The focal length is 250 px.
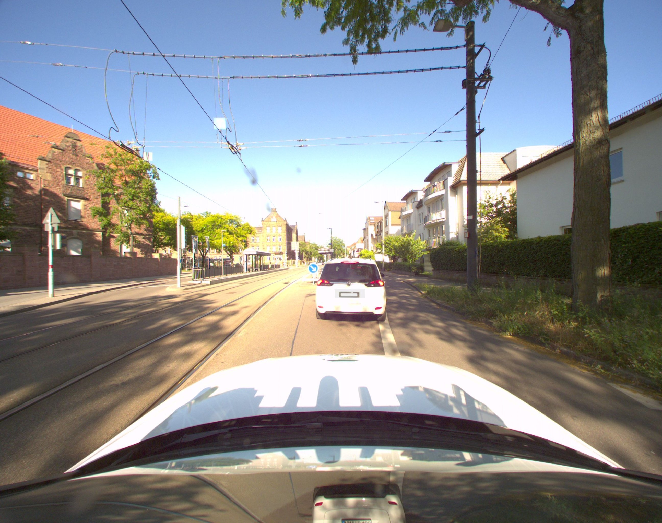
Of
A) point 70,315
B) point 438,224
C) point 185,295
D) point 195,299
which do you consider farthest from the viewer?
point 438,224

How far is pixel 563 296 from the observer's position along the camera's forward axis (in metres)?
4.91

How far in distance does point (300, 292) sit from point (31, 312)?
959cm

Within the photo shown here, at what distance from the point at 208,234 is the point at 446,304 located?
55.3 meters

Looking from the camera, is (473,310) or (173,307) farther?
(173,307)

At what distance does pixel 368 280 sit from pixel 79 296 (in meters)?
14.7

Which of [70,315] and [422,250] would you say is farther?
[422,250]

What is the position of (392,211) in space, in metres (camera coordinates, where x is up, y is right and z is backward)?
(9.62, 11.52, -49.72)

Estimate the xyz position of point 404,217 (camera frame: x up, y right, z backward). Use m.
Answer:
(6.65, 10.85, -39.28)

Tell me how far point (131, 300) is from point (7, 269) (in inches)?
426

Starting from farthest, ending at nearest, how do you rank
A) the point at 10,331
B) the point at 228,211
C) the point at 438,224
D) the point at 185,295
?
the point at 228,211 → the point at 438,224 → the point at 185,295 → the point at 10,331

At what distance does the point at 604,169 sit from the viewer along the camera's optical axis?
4431 mm

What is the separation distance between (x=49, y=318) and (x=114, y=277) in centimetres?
1897

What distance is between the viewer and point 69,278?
18134 millimetres

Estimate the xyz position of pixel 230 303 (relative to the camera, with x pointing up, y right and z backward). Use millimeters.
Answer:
(-1677, -4140, -9742)

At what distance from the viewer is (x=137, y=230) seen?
121 ft

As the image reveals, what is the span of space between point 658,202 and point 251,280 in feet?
77.6

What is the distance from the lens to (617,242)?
686 cm

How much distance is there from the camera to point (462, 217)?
77.2 ft

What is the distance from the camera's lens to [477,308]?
644cm

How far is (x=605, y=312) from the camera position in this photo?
4397 millimetres

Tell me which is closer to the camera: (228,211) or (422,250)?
(422,250)

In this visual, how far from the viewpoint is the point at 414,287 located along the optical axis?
14.7 metres
